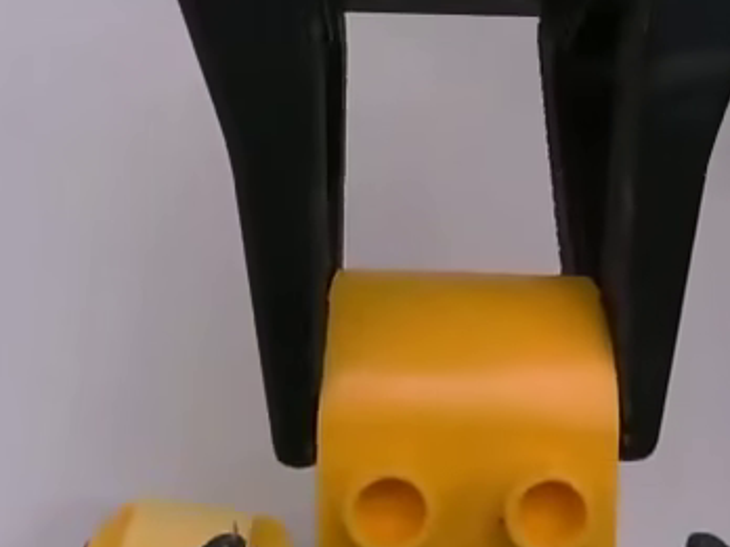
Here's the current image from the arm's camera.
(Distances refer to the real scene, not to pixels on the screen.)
distance from the point at column 609, row 416 to the point at column 403, row 432 is roughly 0.022 m
Between the point at column 5, row 309 and the point at column 147, row 11, the distance is 0.172 m.
The point at column 452, row 177 is farther from the camera than the point at column 609, row 416 by 0.274 m.
Out of the point at column 403, row 432 and the point at column 147, row 11, the one further from the camera is the point at column 147, row 11.
